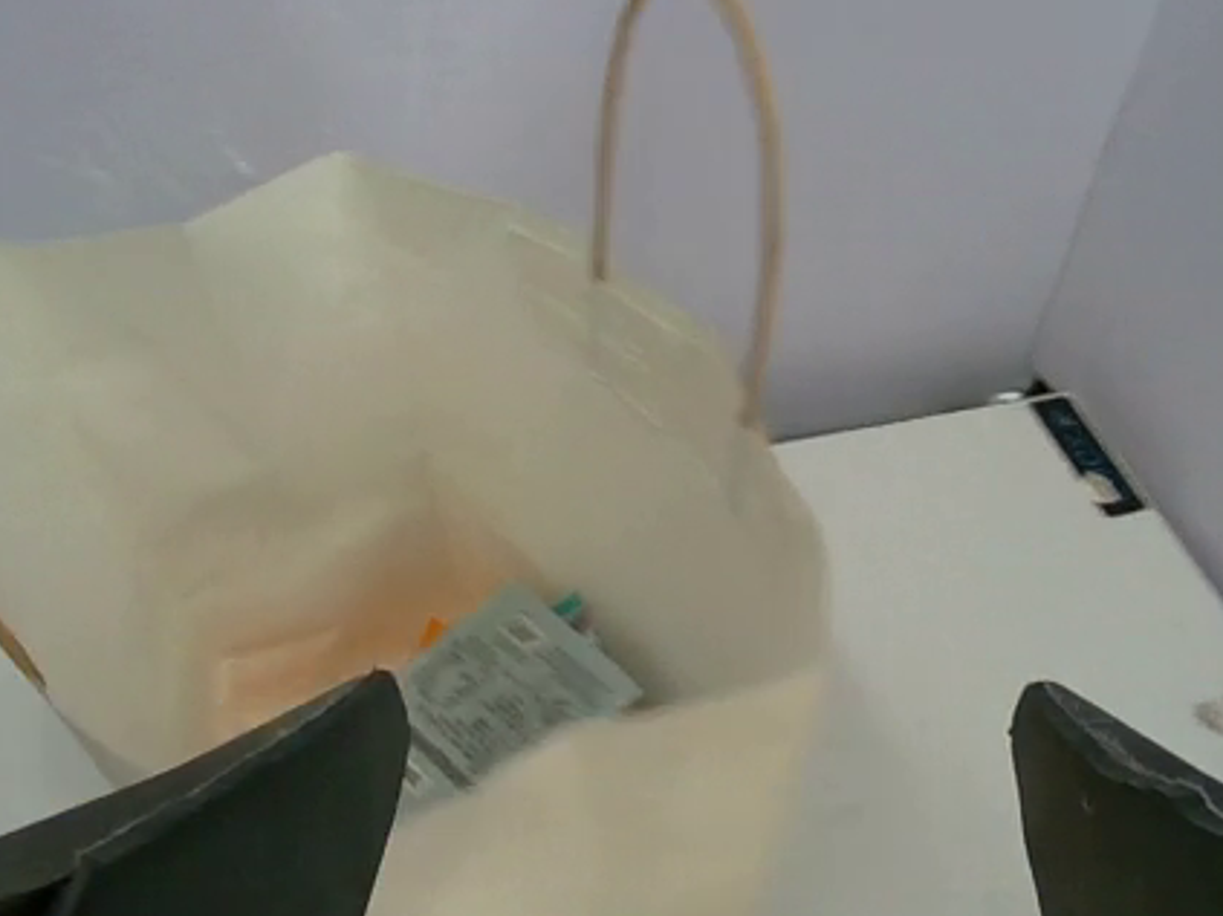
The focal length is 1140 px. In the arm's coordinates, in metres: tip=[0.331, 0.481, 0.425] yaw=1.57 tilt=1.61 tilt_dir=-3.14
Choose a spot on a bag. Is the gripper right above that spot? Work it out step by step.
Bag: pixel (238, 443)
Where the gripper would land: below the image
Error right in the image ≈ -0.170 m
Error up in the image ≈ 0.236 m
Image right, in the arm's axes = (cos(yaw), sin(yaw)) = (cos(1.57), sin(1.57)) = (0.001, 1.000)
Image up, in the arm's axes = (-sin(yaw), cos(yaw)) = (-1.000, 0.001)
Move = error right × image right + error up × image up = -0.170 × (0.001, 1.000) + 0.236 × (-1.000, 0.001) = (-0.236, -0.170) m
Target = tip + move = (0.331, 0.481) + (-0.236, -0.170) = (0.095, 0.311) m
Distance to move = √((-0.236)² + (-0.170)²) = 0.291 m
Lined up (within 0.02 m)? 0.291 ≥ 0.02, so no
